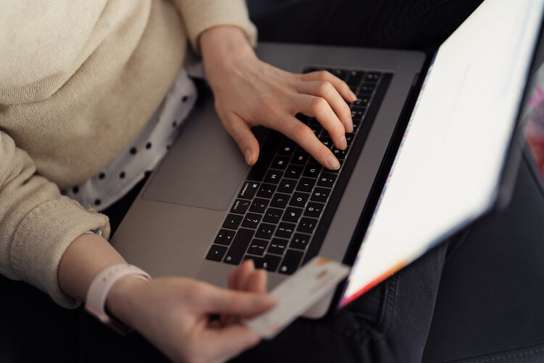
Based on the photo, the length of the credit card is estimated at 8.4 centimetres.
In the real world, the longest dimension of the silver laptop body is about 36.8 centimetres.
